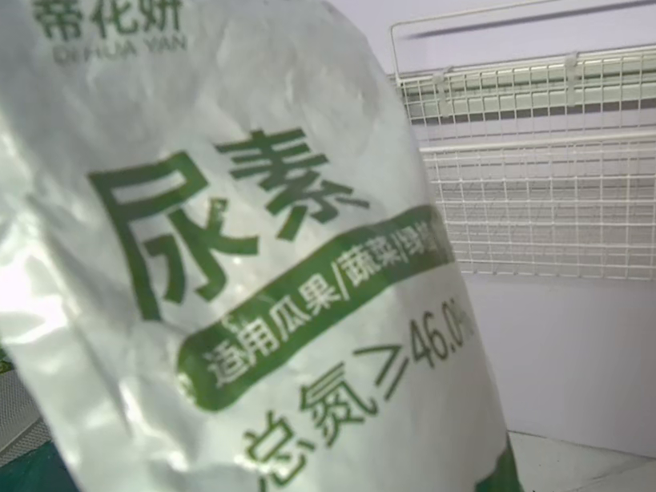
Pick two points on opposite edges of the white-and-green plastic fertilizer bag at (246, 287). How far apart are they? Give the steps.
True span ≈ 6.3 cm
Opposite edges: (39, 405), (426, 185)
Span in pixels = √((426 - 39)² + (405 - 185)²) = 445 px
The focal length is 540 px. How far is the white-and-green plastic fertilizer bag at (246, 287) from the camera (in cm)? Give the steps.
Depth = focal length × true span / span in pixels = 540 × 6.3 / 445 = 7.6 cm
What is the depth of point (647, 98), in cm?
39.5
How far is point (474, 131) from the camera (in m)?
0.466
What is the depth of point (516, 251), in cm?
51.1
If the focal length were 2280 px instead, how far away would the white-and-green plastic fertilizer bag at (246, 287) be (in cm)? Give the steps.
Depth = focal length × true span / span in pixels = 2280 × 6.3 / 445 = 32.3 cm
